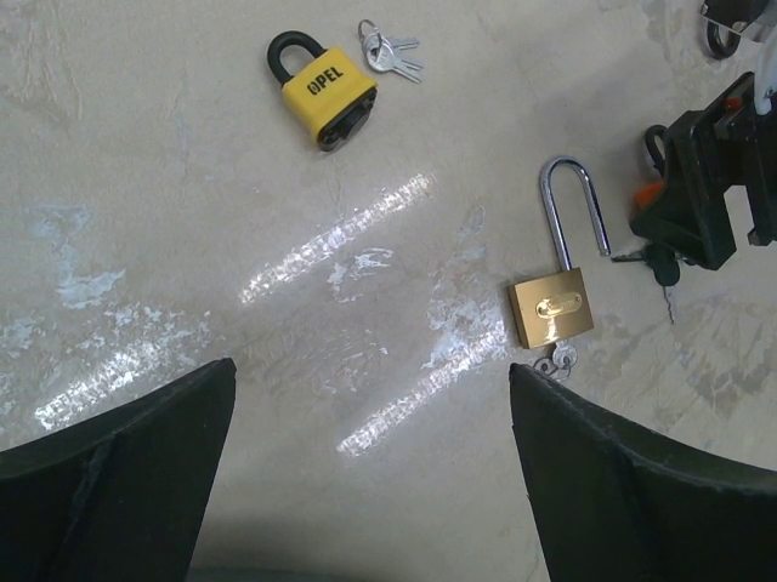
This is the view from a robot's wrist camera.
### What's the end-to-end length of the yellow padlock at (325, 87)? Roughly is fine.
7 centimetres.

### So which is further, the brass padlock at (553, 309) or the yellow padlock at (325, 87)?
The brass padlock, I'd say.

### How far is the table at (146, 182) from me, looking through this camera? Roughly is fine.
Depth: 26 centimetres.

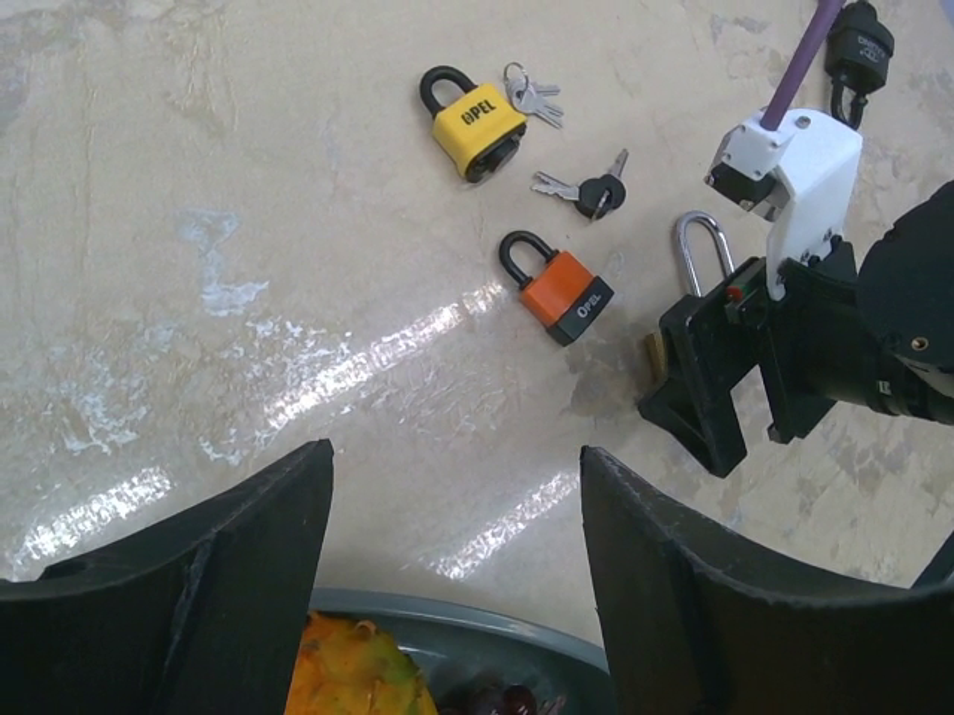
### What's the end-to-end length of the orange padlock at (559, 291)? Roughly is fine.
7 centimetres.

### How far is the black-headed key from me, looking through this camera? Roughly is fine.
Depth: 37 centimetres.

